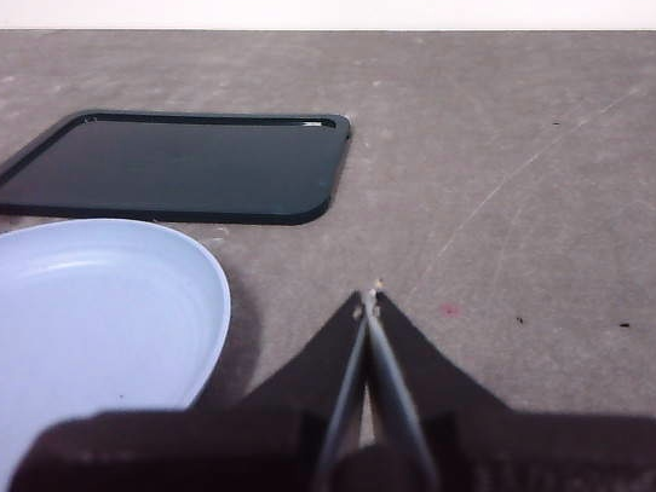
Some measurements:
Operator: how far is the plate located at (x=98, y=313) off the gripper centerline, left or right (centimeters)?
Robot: left: 15.1
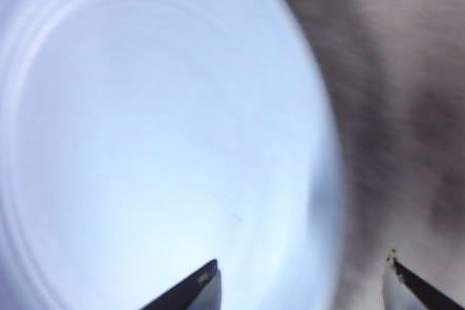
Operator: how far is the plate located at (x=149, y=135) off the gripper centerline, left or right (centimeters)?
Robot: left: 6.3
